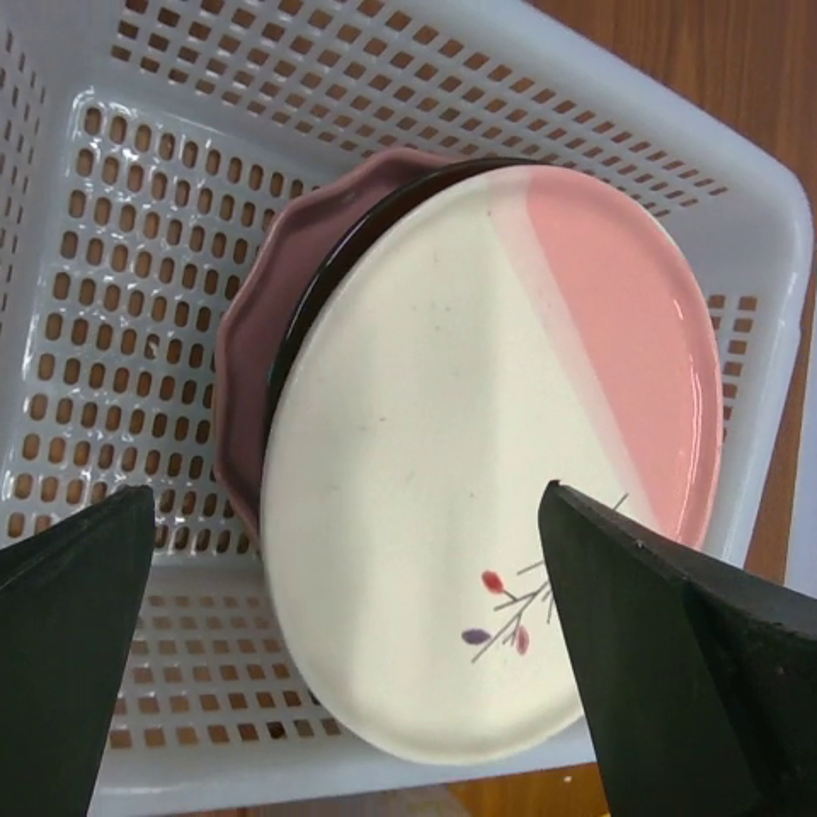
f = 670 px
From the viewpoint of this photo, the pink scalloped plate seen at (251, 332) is 247 millimeters away.
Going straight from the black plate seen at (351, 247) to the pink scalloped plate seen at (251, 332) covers 56 millimeters.
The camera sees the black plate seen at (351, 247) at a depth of 212 millimeters.
